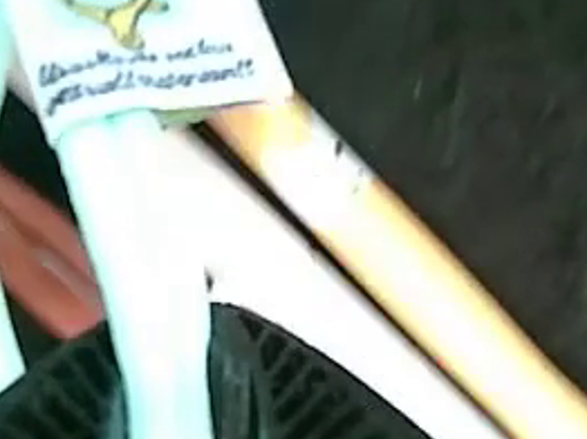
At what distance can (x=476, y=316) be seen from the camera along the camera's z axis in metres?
0.160

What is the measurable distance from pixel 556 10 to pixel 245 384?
7.9cm

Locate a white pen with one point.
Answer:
(424,404)

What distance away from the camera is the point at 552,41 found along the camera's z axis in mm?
157

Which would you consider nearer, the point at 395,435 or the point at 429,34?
the point at 395,435

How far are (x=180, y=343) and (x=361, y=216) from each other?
0.141 ft

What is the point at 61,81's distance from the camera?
117 mm

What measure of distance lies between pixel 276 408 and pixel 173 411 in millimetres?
17

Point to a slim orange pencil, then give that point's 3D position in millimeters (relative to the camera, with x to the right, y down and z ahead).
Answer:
(420,290), at (20, 11, 157)

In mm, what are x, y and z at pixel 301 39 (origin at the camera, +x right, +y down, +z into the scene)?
(1, -28, 156)

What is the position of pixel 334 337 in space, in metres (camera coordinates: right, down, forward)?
(0.006, 0.018, 0.160)

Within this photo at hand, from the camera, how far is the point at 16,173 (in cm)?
15.8

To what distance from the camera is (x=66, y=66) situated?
11.8 centimetres

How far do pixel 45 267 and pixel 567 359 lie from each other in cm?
8.6

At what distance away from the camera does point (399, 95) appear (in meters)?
0.158

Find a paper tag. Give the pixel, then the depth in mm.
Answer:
(153,32), 122 mm

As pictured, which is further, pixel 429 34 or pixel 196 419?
pixel 429 34

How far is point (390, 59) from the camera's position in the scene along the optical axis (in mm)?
157

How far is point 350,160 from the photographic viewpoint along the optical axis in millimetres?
157
